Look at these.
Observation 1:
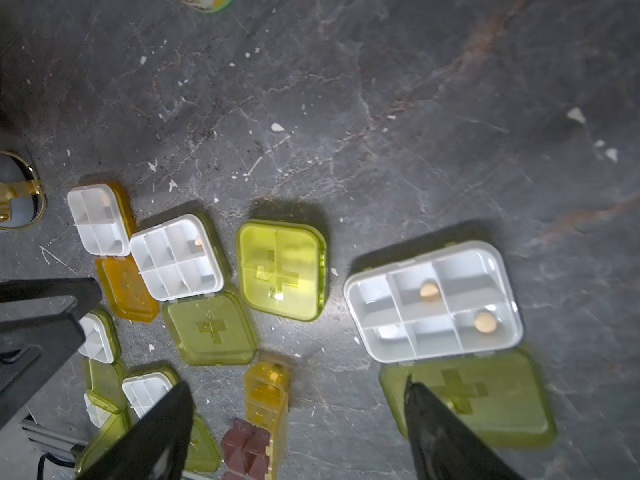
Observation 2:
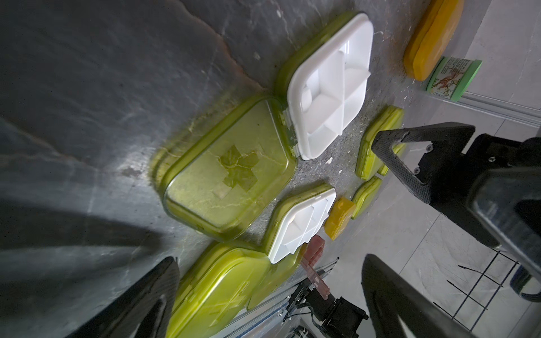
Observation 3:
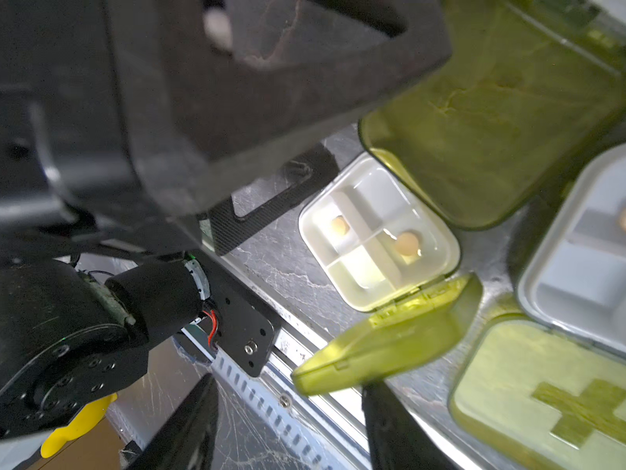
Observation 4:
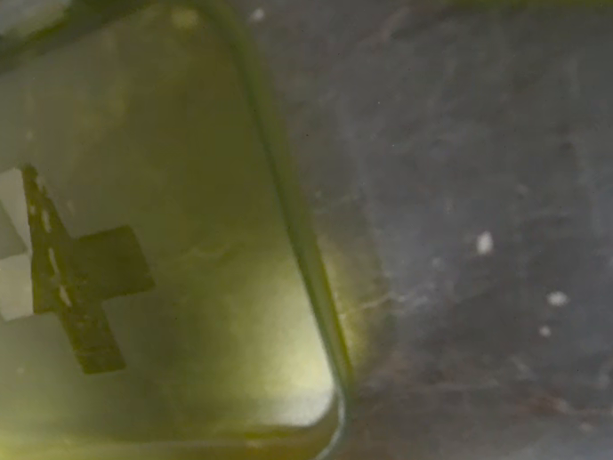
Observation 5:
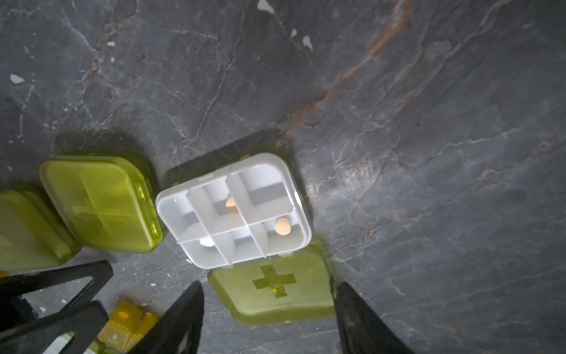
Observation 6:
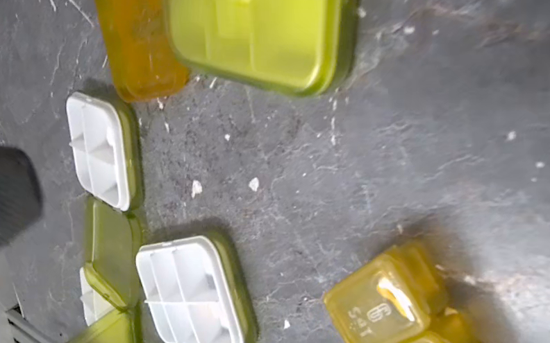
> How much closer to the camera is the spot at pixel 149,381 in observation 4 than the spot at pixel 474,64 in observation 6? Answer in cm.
4.3 centimeters.
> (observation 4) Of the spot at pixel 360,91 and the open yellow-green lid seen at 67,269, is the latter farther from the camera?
Yes.
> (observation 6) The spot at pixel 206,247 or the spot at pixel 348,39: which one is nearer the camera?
The spot at pixel 348,39.
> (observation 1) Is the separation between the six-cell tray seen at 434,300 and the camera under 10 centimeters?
No.
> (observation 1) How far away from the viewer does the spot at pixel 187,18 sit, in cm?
Approximately 18.6 centimeters.
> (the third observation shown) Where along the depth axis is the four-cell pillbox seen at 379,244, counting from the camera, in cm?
Approximately 14.0 centimeters.
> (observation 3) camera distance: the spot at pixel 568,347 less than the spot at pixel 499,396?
Yes.
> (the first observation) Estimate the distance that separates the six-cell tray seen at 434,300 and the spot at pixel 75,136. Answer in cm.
Approximately 34.8 centimeters.
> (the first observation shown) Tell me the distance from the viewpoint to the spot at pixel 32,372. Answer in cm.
Approximately 11.6 centimeters.
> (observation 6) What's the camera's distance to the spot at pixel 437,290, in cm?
Approximately 16.6 centimeters.
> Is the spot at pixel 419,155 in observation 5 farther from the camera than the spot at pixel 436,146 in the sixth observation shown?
No.
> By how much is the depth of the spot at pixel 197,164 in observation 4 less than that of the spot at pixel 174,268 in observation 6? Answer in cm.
19.5 centimeters.
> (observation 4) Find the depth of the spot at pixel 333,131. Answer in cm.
Approximately 8.6 centimeters.
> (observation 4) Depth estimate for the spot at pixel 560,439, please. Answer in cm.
Approximately 9.3 centimeters.
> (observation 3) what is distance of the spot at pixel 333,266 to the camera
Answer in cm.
Approximately 15.2 centimeters.
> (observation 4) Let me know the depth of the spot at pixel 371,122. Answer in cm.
Approximately 8.4 centimeters.
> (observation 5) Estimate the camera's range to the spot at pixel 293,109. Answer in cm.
Approximately 11.4 centimeters.
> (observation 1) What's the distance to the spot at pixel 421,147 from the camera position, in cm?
Approximately 16.8 centimeters.
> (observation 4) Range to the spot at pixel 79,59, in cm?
Approximately 8.7 centimeters.
